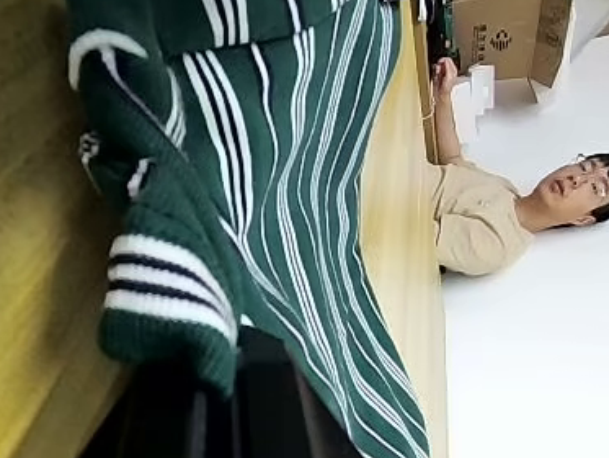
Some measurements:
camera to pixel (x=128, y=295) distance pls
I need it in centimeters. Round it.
7 centimeters.
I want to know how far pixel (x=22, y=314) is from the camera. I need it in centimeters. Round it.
8 centimeters.
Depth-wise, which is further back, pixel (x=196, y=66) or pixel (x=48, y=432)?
Pixel (x=196, y=66).
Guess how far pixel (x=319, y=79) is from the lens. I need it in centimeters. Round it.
18 centimeters.
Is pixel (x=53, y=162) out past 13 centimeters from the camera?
Nope.
